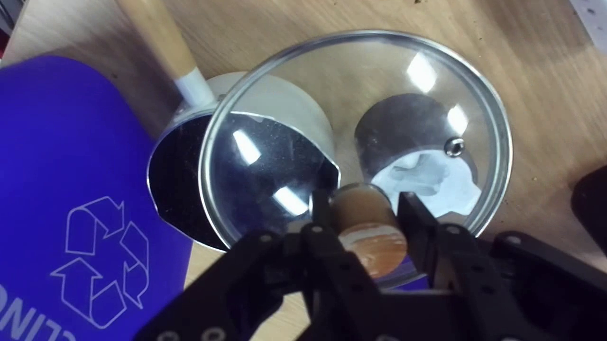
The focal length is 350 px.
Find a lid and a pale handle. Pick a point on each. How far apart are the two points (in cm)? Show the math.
Lid: at (414, 114), depth ≈ 20.0 cm
Pale handle: at (148, 14), depth ≈ 21.8 cm
Gap across the image ≈ 17.4 cm
Depth gap = 21.8 - 20.0 = 1.8 cm
Total distance = √(gap across the image² + depth gap²) = √(17.4² + 1.8²) = 17.5 cm
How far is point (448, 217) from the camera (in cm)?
22.7
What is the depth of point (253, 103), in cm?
19.2
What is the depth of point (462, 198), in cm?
22.0
